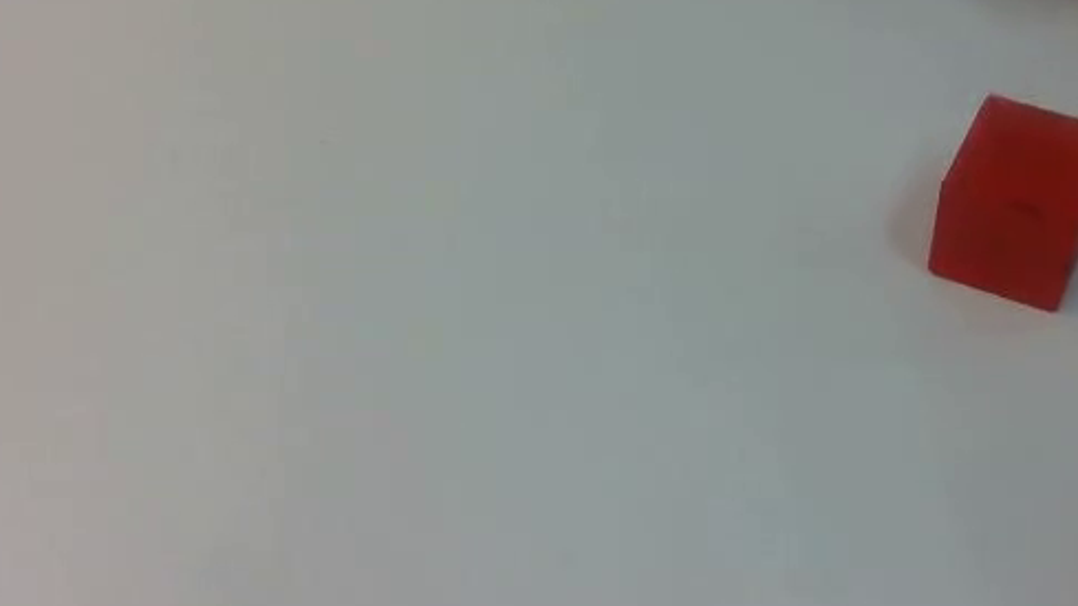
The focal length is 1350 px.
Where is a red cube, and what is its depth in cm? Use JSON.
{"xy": [1021, 188], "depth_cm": 45.9}
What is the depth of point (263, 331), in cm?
49.4
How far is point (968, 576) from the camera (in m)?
0.43
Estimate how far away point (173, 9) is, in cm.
60.5
